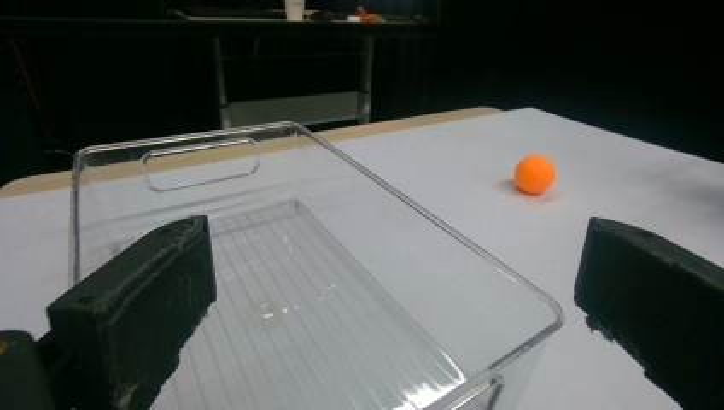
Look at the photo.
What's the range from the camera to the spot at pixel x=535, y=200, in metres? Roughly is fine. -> 0.40
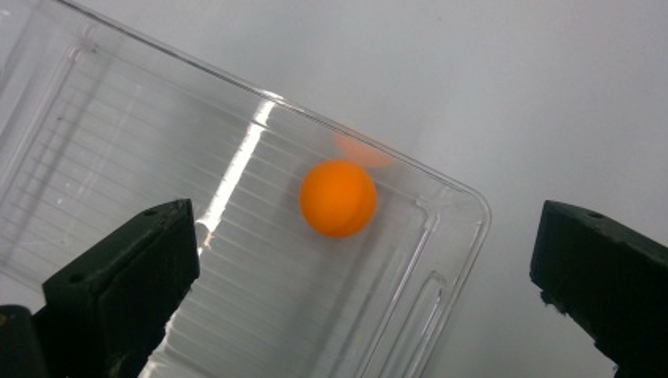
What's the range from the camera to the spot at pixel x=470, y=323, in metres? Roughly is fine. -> 0.20
